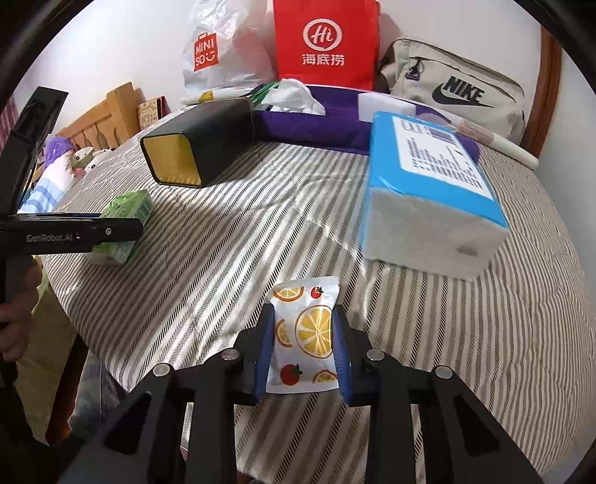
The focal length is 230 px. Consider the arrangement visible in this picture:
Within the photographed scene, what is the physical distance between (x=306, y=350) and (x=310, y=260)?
0.061m

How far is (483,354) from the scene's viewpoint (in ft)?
0.333

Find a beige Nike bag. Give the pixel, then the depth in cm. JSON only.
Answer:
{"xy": [457, 94], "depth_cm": 29.7}

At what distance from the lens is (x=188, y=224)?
0.577 feet

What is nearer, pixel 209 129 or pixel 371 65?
pixel 209 129

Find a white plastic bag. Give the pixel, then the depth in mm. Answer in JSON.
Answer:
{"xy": [294, 95], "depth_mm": 255}

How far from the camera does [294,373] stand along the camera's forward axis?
0.105 meters

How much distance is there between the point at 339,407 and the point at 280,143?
275 millimetres

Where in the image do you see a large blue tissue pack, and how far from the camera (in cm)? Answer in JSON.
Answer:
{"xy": [428, 194], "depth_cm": 10.0}

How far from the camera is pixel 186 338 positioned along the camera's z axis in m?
0.116

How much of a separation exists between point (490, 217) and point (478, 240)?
16mm

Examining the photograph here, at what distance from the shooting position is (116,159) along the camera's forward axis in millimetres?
308

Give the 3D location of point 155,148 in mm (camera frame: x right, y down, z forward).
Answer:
(-150, -106, 180)

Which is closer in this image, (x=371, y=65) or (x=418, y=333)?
(x=418, y=333)

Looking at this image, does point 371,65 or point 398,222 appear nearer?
point 398,222

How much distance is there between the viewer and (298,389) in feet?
0.329

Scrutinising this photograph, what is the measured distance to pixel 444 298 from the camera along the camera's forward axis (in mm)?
128

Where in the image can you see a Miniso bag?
[216,49]

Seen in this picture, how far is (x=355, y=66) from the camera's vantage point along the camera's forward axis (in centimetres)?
36.7

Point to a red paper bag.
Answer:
(323, 41)

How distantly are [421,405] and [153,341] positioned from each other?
0.477 feet

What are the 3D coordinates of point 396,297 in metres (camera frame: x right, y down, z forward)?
(0.058, 0.027, 0.131)
